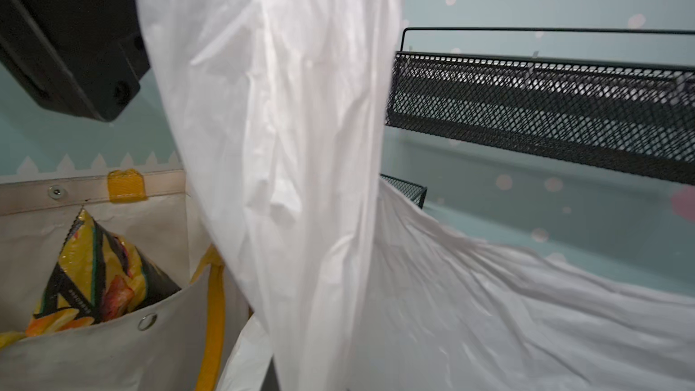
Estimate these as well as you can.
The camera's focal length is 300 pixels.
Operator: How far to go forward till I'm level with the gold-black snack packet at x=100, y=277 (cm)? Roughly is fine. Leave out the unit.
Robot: 10
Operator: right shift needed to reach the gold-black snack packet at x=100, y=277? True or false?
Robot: False
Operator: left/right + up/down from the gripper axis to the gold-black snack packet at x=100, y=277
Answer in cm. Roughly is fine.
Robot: 14 to the left and 7 down
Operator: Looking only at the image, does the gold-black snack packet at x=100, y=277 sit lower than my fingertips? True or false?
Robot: False
